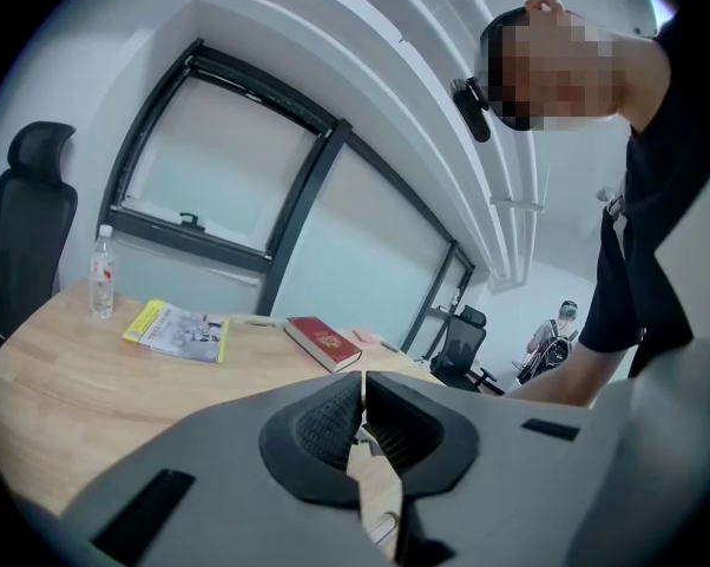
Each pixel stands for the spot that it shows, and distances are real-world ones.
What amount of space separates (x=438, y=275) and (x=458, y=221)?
0.75 meters

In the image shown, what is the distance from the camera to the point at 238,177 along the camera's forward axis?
2.348ft

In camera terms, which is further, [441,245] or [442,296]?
[442,296]

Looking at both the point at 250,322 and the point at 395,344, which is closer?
the point at 250,322

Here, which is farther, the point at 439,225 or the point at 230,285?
the point at 439,225

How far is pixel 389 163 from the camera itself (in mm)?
1091

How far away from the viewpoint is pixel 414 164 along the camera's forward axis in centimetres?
98.6

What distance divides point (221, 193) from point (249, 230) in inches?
9.16

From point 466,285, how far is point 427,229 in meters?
1.56

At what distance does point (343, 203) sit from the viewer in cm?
108.3

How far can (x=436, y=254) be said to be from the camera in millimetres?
1909

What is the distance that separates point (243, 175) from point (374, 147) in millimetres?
794

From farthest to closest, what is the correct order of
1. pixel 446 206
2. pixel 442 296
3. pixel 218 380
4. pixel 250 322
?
pixel 442 296
pixel 446 206
pixel 250 322
pixel 218 380

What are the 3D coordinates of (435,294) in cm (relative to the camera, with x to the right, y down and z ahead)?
(100.4, 13.2, 208.8)

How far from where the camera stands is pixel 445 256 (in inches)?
79.71

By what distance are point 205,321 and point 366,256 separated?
1084mm

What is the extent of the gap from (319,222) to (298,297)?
496mm

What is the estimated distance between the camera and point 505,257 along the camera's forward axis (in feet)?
6.85

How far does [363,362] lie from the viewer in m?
0.69

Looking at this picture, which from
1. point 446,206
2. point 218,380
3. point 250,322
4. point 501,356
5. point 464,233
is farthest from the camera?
point 501,356

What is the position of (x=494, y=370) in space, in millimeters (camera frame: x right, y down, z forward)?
(2640, 1667, 2633)

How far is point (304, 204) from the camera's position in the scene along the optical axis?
2.849 ft

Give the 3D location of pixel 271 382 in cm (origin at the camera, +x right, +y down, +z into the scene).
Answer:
(-21.3, 25.1, 39.7)
